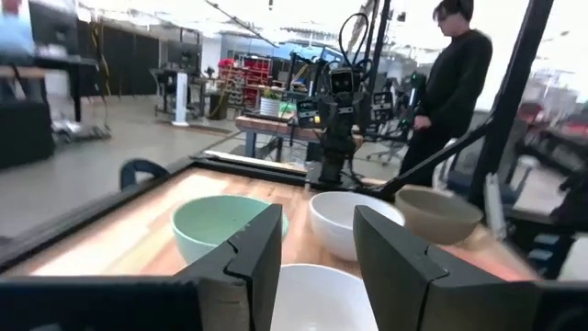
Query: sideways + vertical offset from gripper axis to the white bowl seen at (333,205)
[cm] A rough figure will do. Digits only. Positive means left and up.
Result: (-6, -19)
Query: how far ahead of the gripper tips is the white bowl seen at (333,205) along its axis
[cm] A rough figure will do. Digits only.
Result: 38
